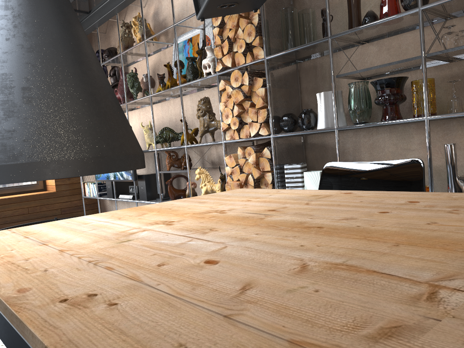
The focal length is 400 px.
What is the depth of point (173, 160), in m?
4.193
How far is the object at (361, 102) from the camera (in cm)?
253.5
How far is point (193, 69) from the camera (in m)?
3.754
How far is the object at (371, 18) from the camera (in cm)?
242.3
